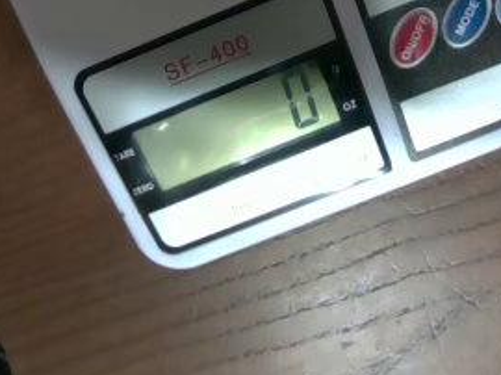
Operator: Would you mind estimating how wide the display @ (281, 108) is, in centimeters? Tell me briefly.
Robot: roughly 1.8 cm
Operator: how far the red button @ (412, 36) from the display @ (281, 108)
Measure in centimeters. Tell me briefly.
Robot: Somewhere around 3.8 cm.
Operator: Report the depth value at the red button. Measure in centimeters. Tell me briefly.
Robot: 15.3 cm, roughly.
